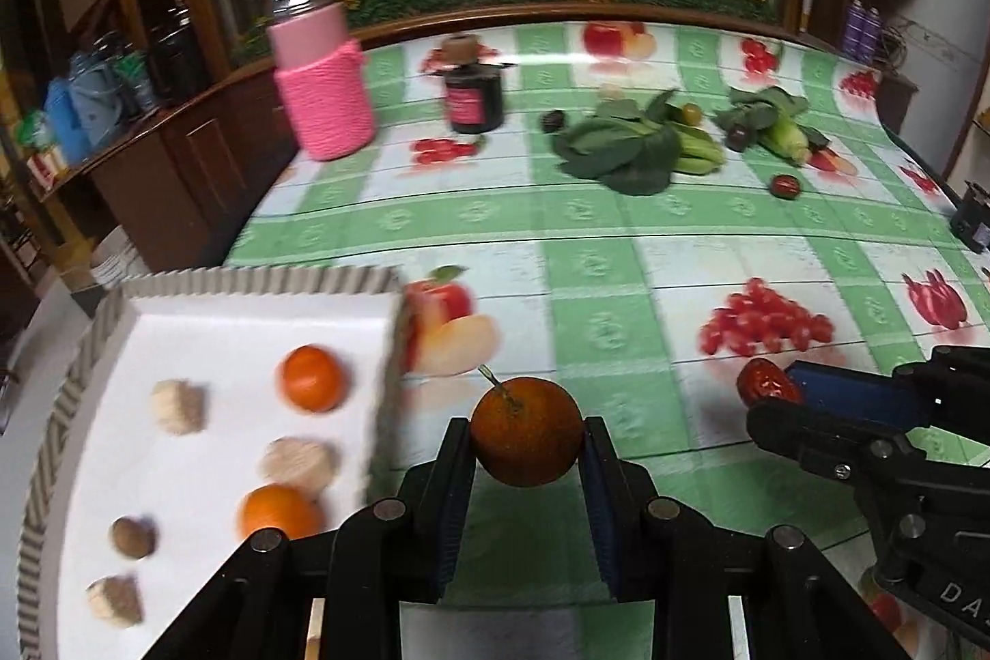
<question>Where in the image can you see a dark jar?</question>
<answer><474, 102></answer>
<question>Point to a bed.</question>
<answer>I can't find the bed in this picture.</answer>
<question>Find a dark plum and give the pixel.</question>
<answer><737, 136></answer>
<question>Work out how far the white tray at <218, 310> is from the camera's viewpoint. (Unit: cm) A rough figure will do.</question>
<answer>around 21 cm</answer>
